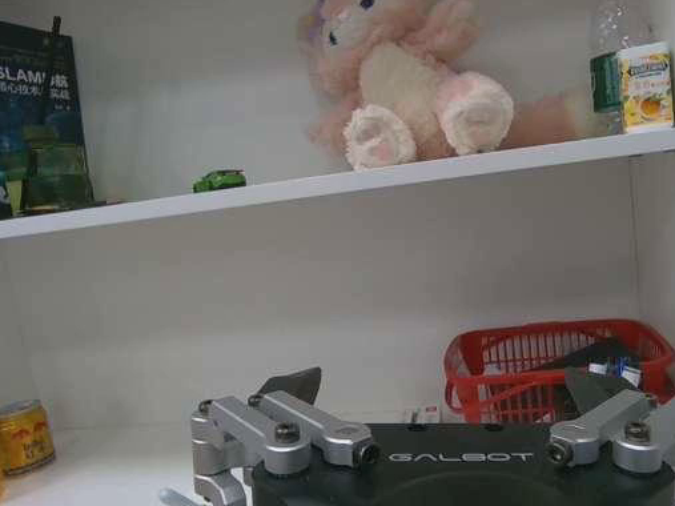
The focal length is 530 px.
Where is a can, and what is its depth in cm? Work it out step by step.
Pixel: (20, 424)
Endpoints: (13, 404), (32, 469)
Apparent span = sqrt((32 - 13)^2 + (469 - 404)^2) = 68 px
Real span: about 9.4 cm
Distance from the camera = focal length * real span / apparent span = 530 * 9.4 / 68 = 73.3 cm
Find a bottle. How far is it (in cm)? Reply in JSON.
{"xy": [621, 27], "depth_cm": 52.5}
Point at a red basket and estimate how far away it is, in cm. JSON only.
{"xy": [517, 396], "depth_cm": 55.7}
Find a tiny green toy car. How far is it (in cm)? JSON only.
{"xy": [233, 177], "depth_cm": 57.4}
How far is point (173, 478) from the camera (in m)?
0.658
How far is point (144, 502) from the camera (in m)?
0.611
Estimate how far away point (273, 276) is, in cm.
77.0
